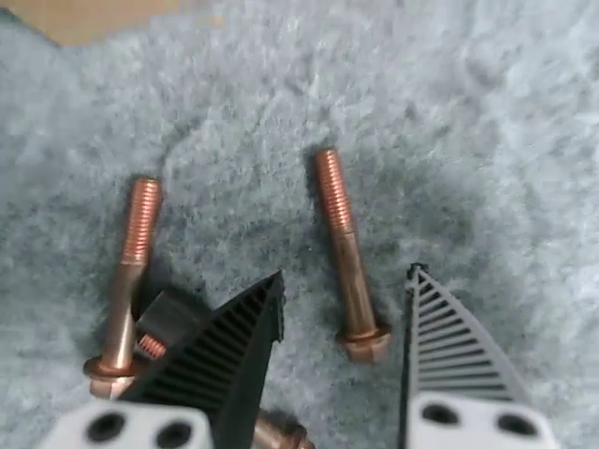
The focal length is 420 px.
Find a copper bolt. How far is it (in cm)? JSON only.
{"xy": [348, 258], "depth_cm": 14.5}
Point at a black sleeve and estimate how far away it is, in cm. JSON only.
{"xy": [168, 319], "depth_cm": 13.7}
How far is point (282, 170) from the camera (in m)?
0.150
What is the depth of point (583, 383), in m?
0.161
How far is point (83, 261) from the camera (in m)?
0.147
